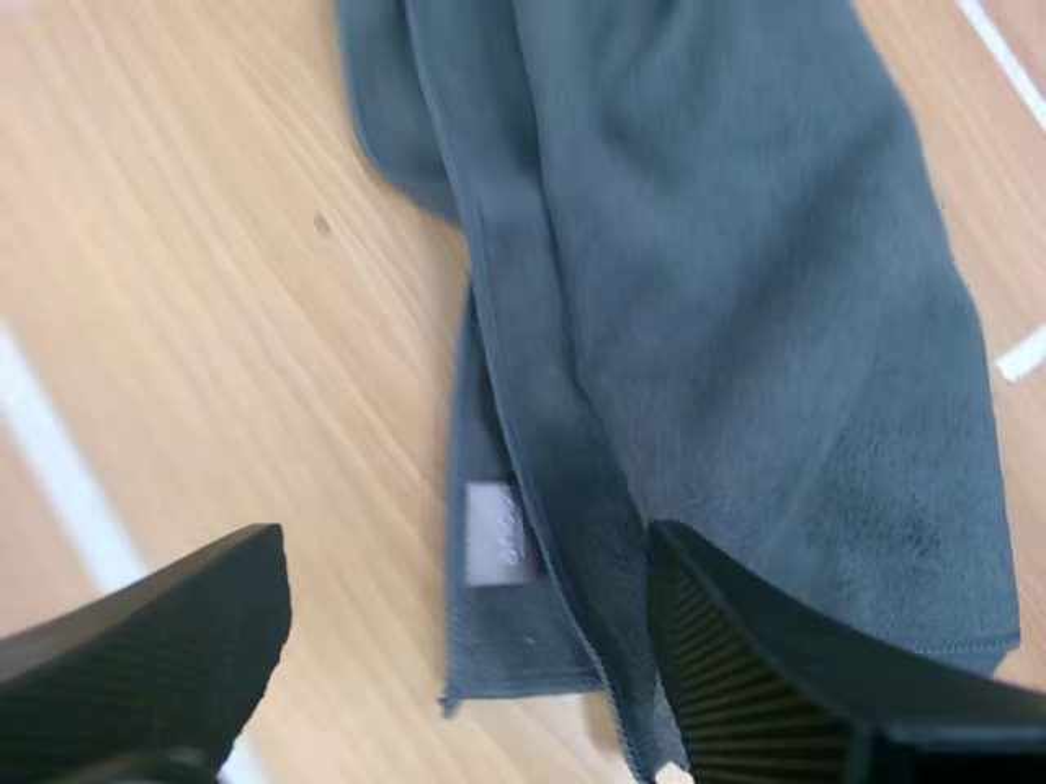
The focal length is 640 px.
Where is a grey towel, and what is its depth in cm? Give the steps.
Pixel: (721, 334)
Opposite edges: (457, 396), (975, 313)
Span in pixels = √((975 - 457)² + (396 - 313)²) = 525 px
True span ≈ 18.3 cm
Distance from the camera = focal length × true span / span in pixels = 640 × 18.3 / 525 = 22.3 cm
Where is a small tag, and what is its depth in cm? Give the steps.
Pixel: (502, 556)
Opposite edges: (505, 484), (505, 583)
Span in pixels = 583 - 484 = 99 px
True span ≈ 3.1 cm
Distance from the camera = focal length × true span / span in pixels = 640 × 3.1 / 99 = 20.0 cm
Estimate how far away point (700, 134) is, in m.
0.234
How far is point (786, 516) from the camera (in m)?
0.207
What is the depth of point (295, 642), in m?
0.191
